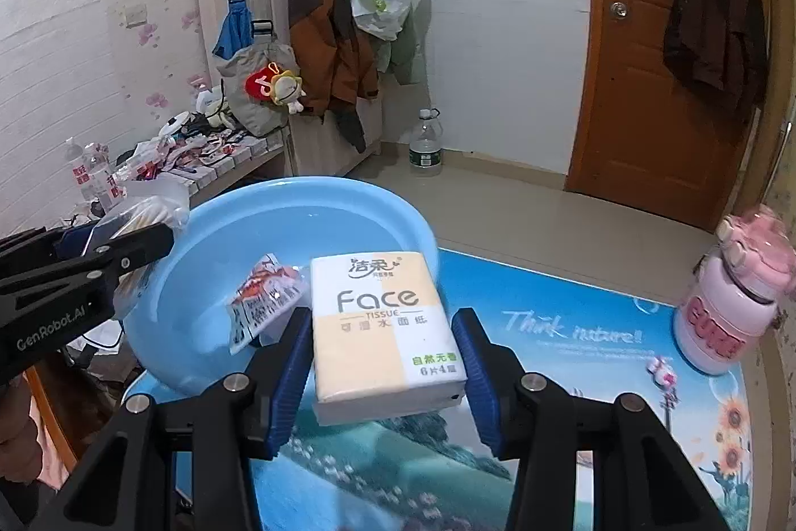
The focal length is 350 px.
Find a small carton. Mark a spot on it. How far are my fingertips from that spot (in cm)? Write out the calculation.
Where the fingertips would meet: at (385, 319), depth ~ 12.9 cm
Small carton: at (386, 351), depth ~ 9.8 cm
Forward = object depth - fingertip depth = 9.8 - 12.9 = -3.1 cm
Right of the fingertips ~ 0.0 cm
Down from the fingertips ~ 0.1 cm
Distance = sqrt(forward**2 + right**2 + down**2) = sqrt((-3.1)**2 + 0.0**2 + 0.1**2) = 3.1 cm
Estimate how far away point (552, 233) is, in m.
1.253
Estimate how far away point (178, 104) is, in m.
1.112
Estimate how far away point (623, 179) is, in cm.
130.9
